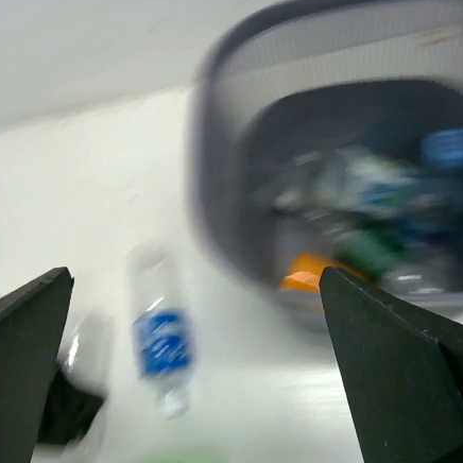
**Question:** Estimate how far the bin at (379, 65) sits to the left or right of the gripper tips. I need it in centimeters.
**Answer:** Right by 16.6 cm.

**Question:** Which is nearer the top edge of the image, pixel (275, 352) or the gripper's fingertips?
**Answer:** The gripper's fingertips.

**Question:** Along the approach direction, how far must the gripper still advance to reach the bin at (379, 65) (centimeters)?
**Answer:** 26.4 cm.

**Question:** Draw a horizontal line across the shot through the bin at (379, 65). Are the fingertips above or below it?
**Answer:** Below.

